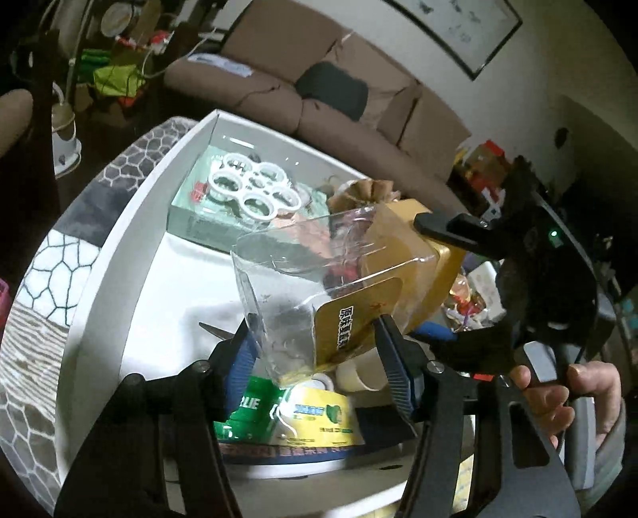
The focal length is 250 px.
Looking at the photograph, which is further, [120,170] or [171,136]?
[171,136]

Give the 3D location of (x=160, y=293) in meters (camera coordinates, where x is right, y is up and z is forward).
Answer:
(-0.148, -0.034, 0.196)

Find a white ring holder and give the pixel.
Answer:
(251, 191)

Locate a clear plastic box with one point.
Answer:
(303, 259)

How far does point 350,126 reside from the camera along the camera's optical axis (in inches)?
40.38

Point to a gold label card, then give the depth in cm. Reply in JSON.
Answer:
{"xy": [355, 323], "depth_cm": 11.0}

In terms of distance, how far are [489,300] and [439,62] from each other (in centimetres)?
175.0

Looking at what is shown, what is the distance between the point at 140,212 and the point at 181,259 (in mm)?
104

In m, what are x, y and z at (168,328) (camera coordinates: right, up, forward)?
(-0.132, -0.063, 0.183)

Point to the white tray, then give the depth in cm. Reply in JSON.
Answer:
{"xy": [160, 171], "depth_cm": 15.6}

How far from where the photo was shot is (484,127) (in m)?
1.649

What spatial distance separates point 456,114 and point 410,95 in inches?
18.81

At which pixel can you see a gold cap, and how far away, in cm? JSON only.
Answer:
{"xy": [435, 255], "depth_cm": 11.0}

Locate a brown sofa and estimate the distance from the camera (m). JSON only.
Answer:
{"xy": [351, 104], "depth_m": 1.137}

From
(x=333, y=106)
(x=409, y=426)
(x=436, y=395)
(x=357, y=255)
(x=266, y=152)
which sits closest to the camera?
(x=436, y=395)

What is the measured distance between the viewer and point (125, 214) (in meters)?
0.118

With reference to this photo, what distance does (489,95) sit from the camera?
1392mm

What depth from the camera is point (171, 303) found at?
7.78 inches

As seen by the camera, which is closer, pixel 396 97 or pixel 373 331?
pixel 373 331

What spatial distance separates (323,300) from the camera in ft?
0.299

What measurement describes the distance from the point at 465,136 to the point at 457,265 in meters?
1.935

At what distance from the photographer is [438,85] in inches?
54.14

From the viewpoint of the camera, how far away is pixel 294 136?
2.974ft
